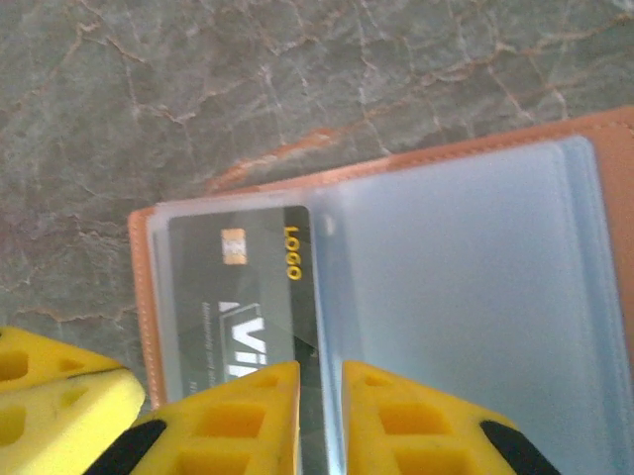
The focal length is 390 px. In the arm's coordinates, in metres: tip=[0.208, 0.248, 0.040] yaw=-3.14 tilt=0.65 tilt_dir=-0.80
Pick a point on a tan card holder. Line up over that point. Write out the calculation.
Tan card holder: pixel (606, 128)
Spot straight below the gripper: (349, 360)
Error right in the picture ≈ 0.059 m
Error up in the picture ≈ 0.059 m
Picture right, in the arm's axes = (cos(yaw), sin(yaw)) = (cos(-3.14), sin(-3.14)) = (-1.000, -0.002)
Picture up, in the arm's axes = (-sin(yaw), cos(yaw)) = (0.002, -1.000)
Move = error right · picture right + error up · picture up = 0.059 · (-1.000, -0.002) + 0.059 · (0.002, -1.000) = (-0.059, -0.059) m
New position = tip + move = (0.208, 0.248) + (-0.059, -0.059) = (0.149, 0.189) m
Distance to move = √((-0.059)² + (-0.059)²) = 0.083 m
Already lined up (within 0.02 m)? 0.083 ≥ 0.02, so no
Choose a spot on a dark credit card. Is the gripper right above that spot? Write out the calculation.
Dark credit card: pixel (228, 287)
Spot straight below the gripper: (349, 360)
Error right in the picture ≈ -0.039 m
Error up in the picture ≈ 0.018 m
Picture right, in the arm's axes = (cos(yaw), sin(yaw)) = (cos(-3.14), sin(-3.14)) = (-1.000, -0.002)
Picture up, in the arm's axes = (-sin(yaw), cos(yaw)) = (0.002, -1.000)
Move = error right · picture right + error up · picture up = -0.039 · (-1.000, -0.002) + 0.018 · (0.002, -1.000) = (0.039, -0.018) m
New position = tip + move = (0.208, 0.248) + (0.039, -0.018) = (0.247, 0.230) m
Distance to move = √(0.039² + (-0.018)²) = 0.043 m
Lined up (within 0.02 m)? 0.043 ≥ 0.02, so no
